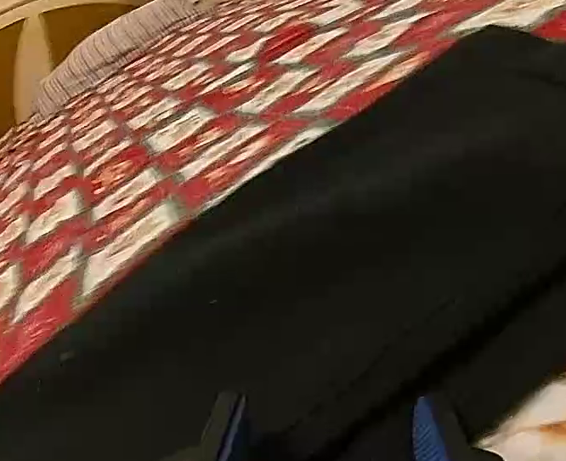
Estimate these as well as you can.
- depth diff point (195, 207) - the pants at pixel (365, 228) (cm): 15.4
- point (188, 53) distance from lens (cm): 106.1
- farther of point (493, 324) and point (423, 424): point (493, 324)
- estimated depth of point (155, 399) (cm): 15.8
- point (540, 350) depth from viewpoint (cm): 12.1
